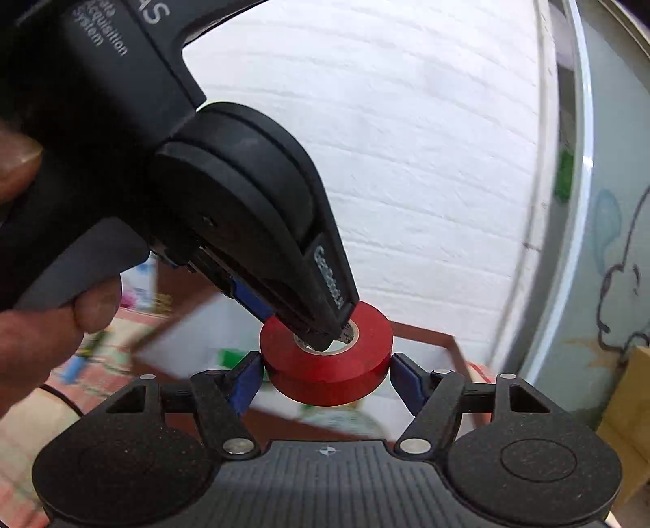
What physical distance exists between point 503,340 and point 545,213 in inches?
11.29

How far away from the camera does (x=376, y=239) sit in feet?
1.661

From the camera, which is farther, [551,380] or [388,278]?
[551,380]

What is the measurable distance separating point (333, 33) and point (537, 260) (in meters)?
0.599

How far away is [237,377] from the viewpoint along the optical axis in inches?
4.11

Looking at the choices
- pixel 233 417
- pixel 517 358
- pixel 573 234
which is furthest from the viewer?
pixel 517 358

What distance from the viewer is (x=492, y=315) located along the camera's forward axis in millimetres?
566

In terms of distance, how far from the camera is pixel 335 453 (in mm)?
55

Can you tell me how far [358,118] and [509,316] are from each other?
490 millimetres

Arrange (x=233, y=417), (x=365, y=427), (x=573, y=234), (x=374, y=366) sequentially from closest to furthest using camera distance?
(x=233, y=417) → (x=374, y=366) → (x=365, y=427) → (x=573, y=234)

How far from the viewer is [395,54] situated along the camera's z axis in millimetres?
419

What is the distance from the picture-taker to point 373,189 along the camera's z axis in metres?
0.484

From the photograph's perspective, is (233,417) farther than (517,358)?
No

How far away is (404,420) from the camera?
0.328 meters

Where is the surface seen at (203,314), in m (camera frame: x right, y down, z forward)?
(-0.138, 0.032, 0.310)

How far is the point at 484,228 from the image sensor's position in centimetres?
51.6

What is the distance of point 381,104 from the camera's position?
0.445m

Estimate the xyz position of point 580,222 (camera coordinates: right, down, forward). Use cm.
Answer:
(55.6, -13.8, 48.6)

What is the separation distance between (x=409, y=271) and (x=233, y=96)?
17.30 inches

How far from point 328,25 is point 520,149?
445 mm

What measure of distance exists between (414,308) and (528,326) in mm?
305

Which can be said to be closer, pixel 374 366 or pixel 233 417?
pixel 233 417

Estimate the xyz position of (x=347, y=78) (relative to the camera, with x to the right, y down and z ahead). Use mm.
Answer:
(30, -354, 429)
